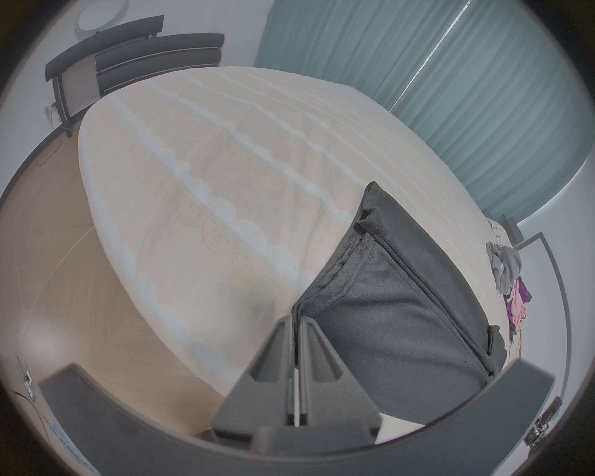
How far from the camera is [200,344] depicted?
0.074m

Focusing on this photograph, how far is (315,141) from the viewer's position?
0.672ft

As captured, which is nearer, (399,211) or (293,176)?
(293,176)

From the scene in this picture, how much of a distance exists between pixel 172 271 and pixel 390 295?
0.175 metres

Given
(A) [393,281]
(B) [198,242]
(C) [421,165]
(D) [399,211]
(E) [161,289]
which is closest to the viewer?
(E) [161,289]

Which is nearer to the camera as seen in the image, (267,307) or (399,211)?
(267,307)

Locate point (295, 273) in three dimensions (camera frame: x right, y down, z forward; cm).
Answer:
(-0.1, 2.5, 11.3)

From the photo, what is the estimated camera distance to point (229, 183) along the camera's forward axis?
4.99 inches

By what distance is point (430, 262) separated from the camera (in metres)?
0.174

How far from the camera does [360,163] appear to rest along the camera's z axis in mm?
222

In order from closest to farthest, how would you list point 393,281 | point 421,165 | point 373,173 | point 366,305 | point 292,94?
point 366,305
point 393,281
point 373,173
point 292,94
point 421,165

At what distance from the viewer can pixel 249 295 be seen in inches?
3.80

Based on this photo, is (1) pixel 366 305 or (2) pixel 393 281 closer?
(1) pixel 366 305

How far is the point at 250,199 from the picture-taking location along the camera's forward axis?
127 mm

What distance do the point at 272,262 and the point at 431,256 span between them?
21.3 centimetres

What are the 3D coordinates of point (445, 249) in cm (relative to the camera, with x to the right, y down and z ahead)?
(25.5, 1.9, 21.5)

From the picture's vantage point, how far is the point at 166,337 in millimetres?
68

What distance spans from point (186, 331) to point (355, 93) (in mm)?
1145

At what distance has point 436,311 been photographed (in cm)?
14.4

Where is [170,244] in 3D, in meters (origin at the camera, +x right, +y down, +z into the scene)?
(-0.085, 0.004, 0.091)

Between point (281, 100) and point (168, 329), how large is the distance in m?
0.366

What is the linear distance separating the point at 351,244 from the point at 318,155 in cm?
12.4

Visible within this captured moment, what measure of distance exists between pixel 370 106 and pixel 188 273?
921 millimetres
